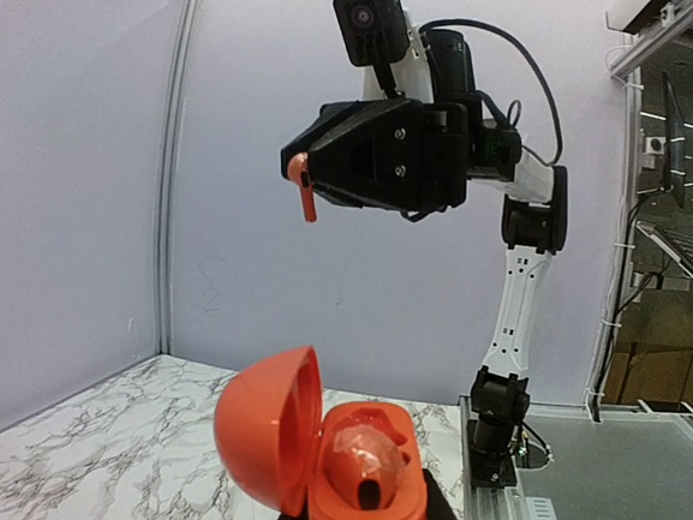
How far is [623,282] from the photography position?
67.4cm

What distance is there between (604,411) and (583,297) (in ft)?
0.862

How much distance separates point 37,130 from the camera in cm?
54.3

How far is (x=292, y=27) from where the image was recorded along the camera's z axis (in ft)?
2.665

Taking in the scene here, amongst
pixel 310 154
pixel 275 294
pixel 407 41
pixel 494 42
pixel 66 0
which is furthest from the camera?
pixel 275 294

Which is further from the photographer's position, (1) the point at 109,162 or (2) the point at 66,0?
(1) the point at 109,162

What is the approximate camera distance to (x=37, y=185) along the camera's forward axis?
22.24 inches

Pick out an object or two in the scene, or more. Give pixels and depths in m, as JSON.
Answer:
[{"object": "case", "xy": [362, 497], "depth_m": 0.057}]

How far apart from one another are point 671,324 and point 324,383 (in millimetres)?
2526

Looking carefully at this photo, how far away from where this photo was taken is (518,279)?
1.775ft

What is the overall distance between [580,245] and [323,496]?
2.649 ft

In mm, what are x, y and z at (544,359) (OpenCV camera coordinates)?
(409, 204, 751)

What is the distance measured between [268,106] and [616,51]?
76.6 cm

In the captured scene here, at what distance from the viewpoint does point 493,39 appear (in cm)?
70.9

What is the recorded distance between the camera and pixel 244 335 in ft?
3.000

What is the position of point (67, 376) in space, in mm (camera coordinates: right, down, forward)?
(-555, 223, 651)

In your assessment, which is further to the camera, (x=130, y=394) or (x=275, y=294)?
(x=275, y=294)

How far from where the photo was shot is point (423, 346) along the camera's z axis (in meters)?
0.813
